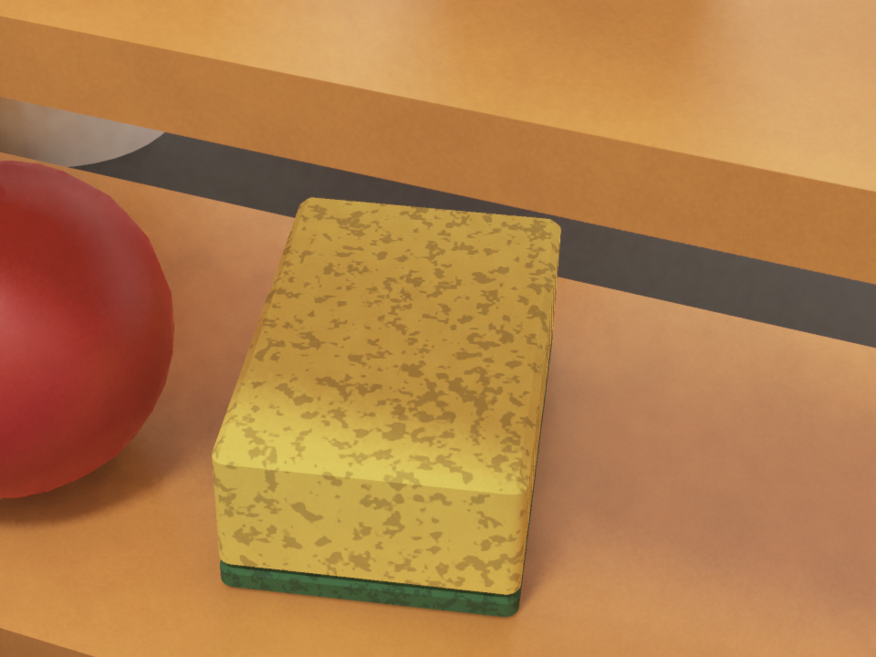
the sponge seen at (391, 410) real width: 7 centimetres
